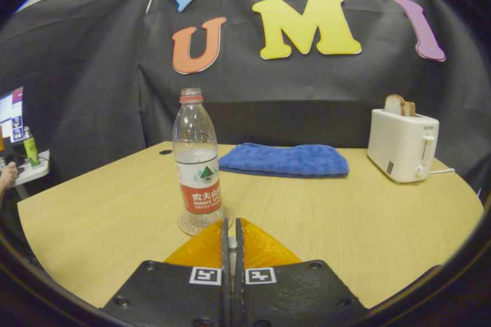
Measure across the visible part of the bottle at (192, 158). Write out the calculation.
Actual size ≈ 5.7 cm
Edges: (175, 160), (217, 156)
Apparent size = √((217 − 175)² + (160 − 156)²) = 42 px
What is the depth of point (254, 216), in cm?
28.4
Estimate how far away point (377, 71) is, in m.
0.398
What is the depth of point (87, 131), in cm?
76.8
